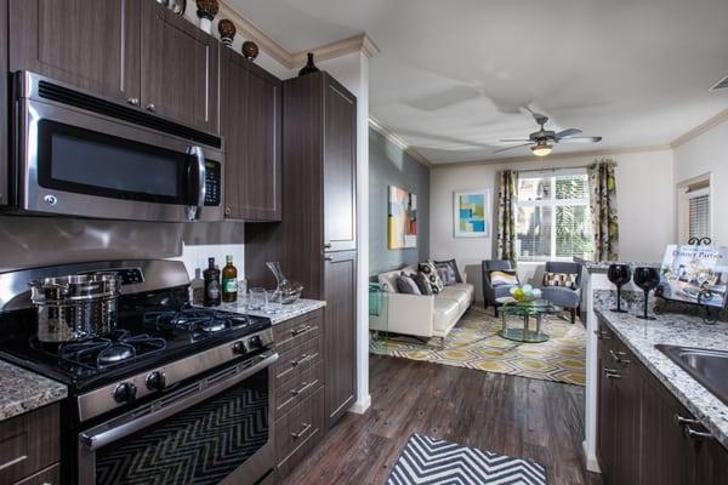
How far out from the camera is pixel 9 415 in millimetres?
825

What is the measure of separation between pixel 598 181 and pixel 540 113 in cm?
250

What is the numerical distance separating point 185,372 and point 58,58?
1163mm

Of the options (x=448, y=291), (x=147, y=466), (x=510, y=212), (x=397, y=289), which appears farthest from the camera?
(x=510, y=212)

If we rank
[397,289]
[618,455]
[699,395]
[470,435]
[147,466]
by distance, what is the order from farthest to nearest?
[397,289]
[470,435]
[618,455]
[147,466]
[699,395]

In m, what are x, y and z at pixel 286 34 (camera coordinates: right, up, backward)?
(-0.55, 1.49, -2.52)

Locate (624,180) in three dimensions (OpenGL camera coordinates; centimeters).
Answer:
(434, 104, -587)

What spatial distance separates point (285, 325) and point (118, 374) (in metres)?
0.86

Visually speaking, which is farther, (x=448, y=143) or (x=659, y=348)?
(x=448, y=143)

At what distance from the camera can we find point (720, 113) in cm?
416

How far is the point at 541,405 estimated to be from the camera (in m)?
2.72

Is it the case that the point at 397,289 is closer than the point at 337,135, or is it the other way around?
the point at 337,135

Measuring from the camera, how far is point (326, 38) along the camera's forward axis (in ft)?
8.43

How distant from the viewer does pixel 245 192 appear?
1.99 metres

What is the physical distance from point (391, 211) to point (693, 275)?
146 inches

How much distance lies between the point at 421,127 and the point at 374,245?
5.63 feet

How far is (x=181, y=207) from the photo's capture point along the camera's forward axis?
1.61m

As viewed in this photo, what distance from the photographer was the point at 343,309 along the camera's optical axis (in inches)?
95.6

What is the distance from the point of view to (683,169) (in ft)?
17.1

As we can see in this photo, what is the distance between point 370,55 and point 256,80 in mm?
1074

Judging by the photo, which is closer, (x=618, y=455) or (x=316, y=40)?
(x=618, y=455)

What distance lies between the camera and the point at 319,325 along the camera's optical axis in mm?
2146

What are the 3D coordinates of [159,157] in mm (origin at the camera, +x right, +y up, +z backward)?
(-879, 368, -1514)
